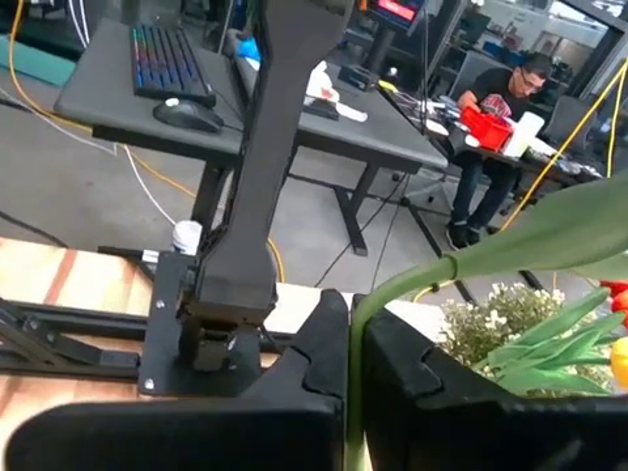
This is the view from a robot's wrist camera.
Work out whether point column 130, row 178 or point column 334, row 357 is the more distant one. Answer in a sentence. Between point column 130, row 178 and point column 334, row 357, the one lying at greater depth is point column 130, row 178.
From where this photo was taken, how far away is the green stem at pixel column 357, row 351? Roughly is fine. Answer in a sentence. The green stem at pixel column 357, row 351 has a depth from the camera of 9 cm.
Which one is closer up, point column 37, row 352 or point column 52, row 292? Answer in a sentence. Comparing point column 37, row 352 with point column 52, row 292, the nearer to the camera is point column 37, row 352.
how far apart point column 346, row 353 and the green stem at pixel column 357, row 351
Roughly is fine. Answer in a sentence. Point column 346, row 353 and the green stem at pixel column 357, row 351 are 1 cm apart.
